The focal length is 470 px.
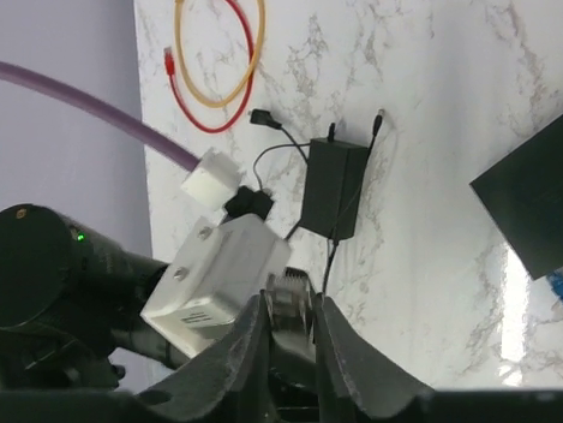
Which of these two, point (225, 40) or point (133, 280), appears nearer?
point (133, 280)

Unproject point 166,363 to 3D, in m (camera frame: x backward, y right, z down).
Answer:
(-0.255, -0.063, 0.084)

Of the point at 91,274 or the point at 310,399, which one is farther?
the point at 310,399

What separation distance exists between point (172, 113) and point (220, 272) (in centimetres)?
68.6

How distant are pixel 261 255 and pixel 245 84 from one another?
51.7cm

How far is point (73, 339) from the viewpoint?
0.738 feet

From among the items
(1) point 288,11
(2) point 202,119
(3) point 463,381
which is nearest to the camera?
(3) point 463,381

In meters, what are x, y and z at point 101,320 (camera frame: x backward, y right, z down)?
(-0.229, -0.088, 0.053)

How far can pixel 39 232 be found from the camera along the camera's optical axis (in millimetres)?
208

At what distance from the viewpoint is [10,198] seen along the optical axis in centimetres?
79.9

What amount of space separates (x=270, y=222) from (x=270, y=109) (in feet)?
0.497

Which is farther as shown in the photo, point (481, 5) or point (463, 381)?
point (463, 381)

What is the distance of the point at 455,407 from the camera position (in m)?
0.032

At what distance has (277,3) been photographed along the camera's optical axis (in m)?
0.597

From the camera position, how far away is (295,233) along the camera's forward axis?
61.9 centimetres

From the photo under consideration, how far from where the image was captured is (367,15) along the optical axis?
50.2cm

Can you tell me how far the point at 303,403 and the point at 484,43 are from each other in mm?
343

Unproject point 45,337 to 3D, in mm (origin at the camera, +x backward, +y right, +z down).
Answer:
(-228, -115, 61)

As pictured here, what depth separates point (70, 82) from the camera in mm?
852

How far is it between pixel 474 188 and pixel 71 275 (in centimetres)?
33.6

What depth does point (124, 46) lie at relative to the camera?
91.3 centimetres

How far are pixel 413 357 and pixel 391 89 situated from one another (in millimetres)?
288

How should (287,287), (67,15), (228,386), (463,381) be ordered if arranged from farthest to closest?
(67,15) > (463,381) > (287,287) > (228,386)
